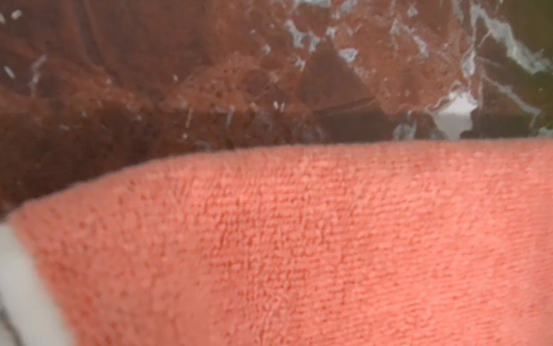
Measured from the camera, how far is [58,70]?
0.087m

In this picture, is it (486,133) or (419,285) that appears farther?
(486,133)

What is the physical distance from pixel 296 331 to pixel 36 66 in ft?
0.238

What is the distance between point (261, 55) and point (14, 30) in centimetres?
5.6

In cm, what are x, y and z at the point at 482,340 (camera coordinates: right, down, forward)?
(5.7, 4.5, 12.7)

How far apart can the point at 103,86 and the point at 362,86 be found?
7.3cm

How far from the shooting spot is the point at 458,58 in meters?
0.158

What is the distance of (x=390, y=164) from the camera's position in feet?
0.360

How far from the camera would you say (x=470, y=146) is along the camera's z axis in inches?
5.10

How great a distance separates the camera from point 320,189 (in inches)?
3.77

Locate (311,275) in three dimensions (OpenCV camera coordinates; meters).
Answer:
(0.007, 0.021, 0.094)

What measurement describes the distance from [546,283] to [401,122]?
65 mm

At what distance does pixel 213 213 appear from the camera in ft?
0.265

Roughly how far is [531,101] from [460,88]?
4.0 cm

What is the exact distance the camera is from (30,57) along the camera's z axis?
84 millimetres

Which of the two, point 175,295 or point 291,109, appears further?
point 291,109

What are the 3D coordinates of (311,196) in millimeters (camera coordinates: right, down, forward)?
(7, 5, 94)

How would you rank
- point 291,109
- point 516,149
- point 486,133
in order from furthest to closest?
point 486,133
point 516,149
point 291,109

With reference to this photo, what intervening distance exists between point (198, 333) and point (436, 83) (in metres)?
0.112

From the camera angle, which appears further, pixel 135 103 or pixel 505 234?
pixel 505 234

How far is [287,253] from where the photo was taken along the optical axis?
9.0 cm

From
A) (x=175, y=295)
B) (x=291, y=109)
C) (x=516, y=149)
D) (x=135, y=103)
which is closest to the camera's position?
(x=175, y=295)

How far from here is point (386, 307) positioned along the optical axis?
0.107m
